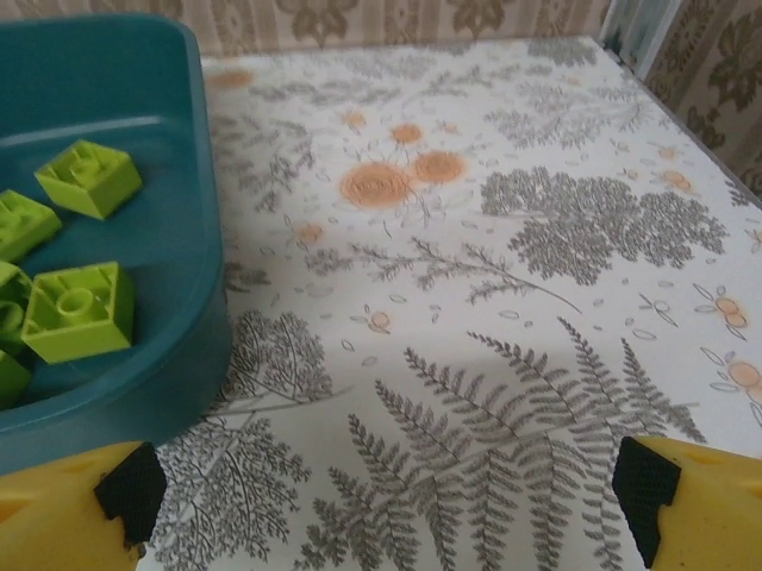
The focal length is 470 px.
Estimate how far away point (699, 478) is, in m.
0.072
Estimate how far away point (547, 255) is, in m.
0.236
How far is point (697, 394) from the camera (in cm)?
18.9
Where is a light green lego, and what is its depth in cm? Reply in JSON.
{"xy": [91, 179], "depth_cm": 23.3}
